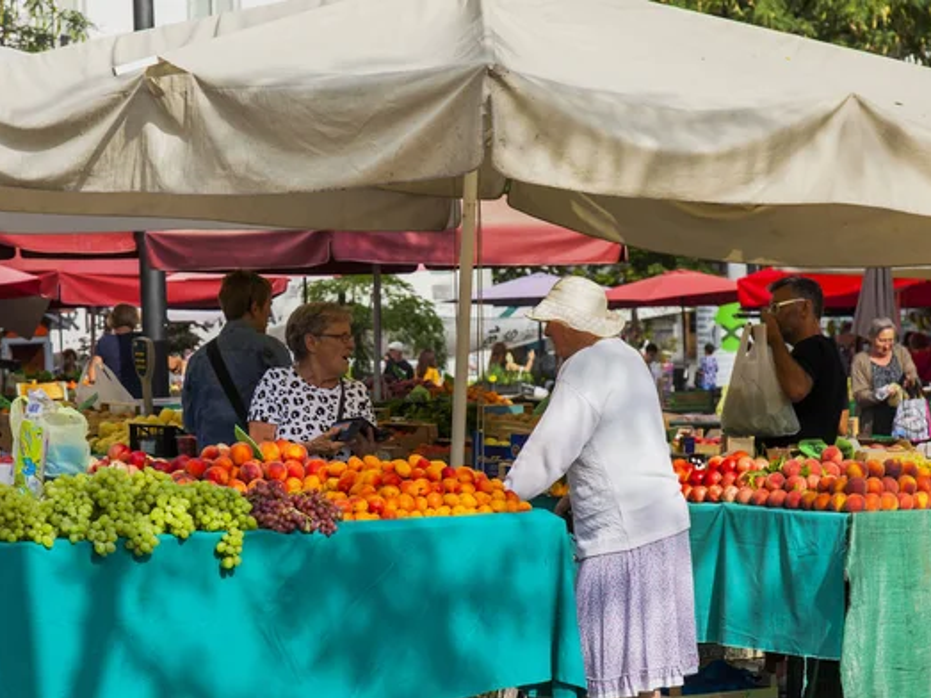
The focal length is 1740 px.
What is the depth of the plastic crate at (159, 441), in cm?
915.6
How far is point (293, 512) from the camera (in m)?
5.670
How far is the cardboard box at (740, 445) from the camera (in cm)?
857.0
